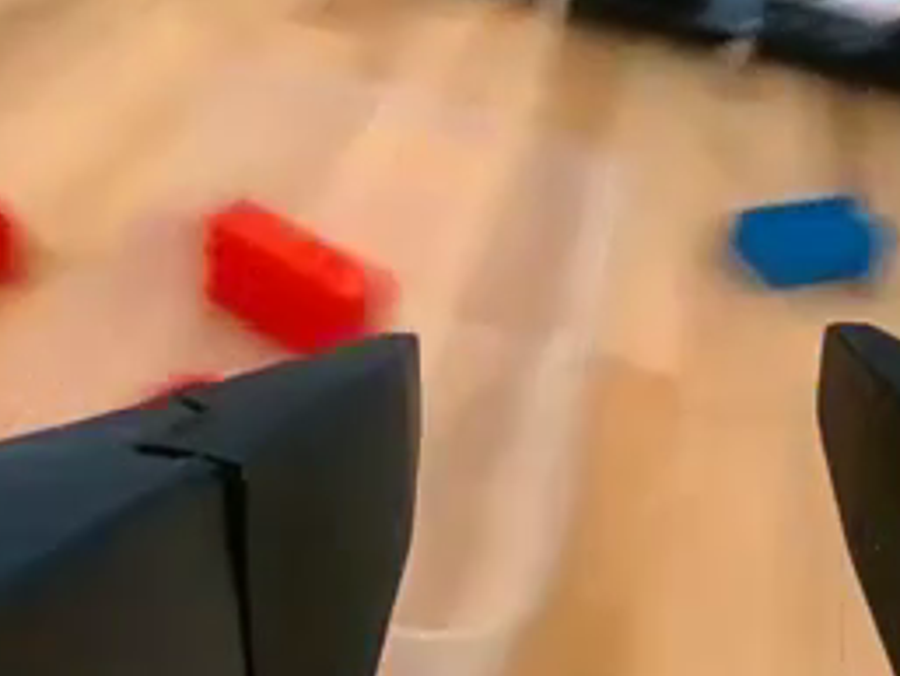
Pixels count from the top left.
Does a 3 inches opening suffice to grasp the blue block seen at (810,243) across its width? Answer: Yep.
